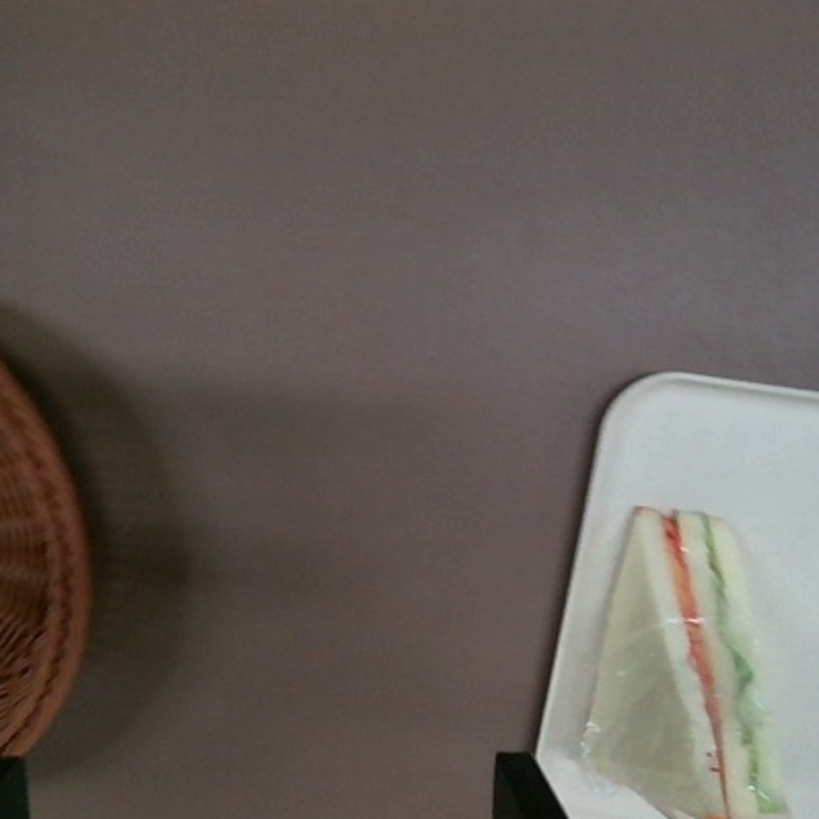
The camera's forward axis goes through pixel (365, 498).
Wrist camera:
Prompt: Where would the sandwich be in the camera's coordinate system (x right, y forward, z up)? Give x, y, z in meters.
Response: (0.153, 0.390, -0.109)

